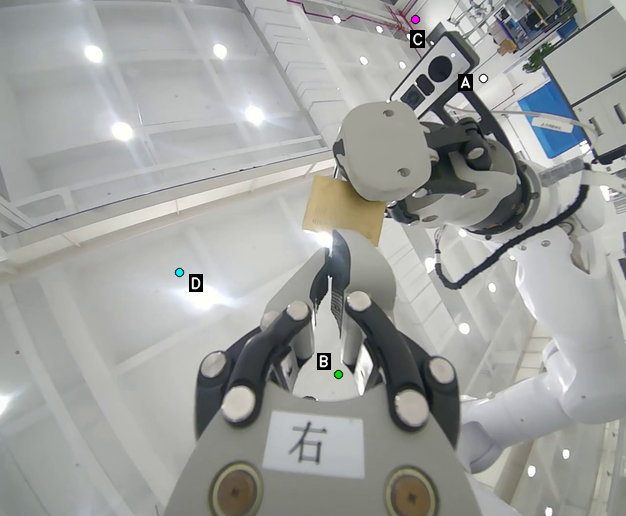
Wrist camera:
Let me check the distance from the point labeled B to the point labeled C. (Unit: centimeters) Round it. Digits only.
739
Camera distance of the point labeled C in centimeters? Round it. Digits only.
513
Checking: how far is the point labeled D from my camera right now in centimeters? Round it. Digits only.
262
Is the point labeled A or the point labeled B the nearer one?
point labeled B
